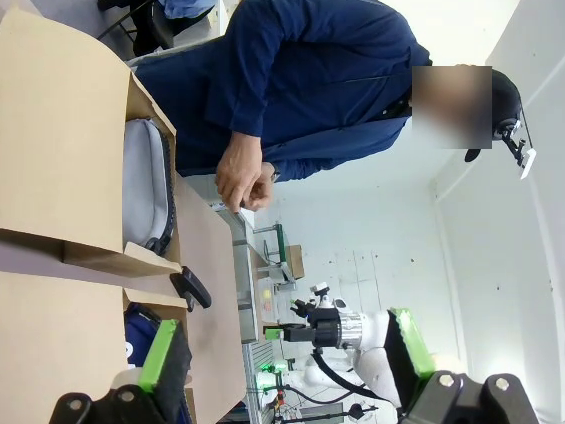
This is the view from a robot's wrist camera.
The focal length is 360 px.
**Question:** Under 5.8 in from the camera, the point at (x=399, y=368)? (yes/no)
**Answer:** Yes

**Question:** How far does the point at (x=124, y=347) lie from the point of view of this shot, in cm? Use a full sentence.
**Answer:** The point at (x=124, y=347) has a depth from the camera of 33 cm.

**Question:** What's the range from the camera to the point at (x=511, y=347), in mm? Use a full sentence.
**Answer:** The distance from the camera to the point at (x=511, y=347) is 2402 mm.

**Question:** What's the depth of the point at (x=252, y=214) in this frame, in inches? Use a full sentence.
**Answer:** The point at (x=252, y=214) sits 70 in from the camera.

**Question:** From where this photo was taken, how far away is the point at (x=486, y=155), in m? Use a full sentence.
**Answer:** Looking through the camera, the point at (x=486, y=155) is about 2.74 m away.

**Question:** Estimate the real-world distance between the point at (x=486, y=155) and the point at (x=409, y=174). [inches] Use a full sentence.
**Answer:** Taking depth into account, the point at (x=486, y=155) and the point at (x=409, y=174) are 39 in apart.

